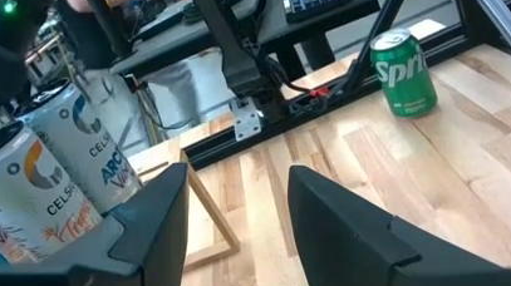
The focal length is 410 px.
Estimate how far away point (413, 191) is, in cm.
49.1
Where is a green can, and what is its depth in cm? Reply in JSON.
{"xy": [397, 57], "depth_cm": 55.4}
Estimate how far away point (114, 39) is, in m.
1.22
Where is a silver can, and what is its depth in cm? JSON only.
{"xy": [10, 171], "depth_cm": 26.2}
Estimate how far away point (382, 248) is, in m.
0.06
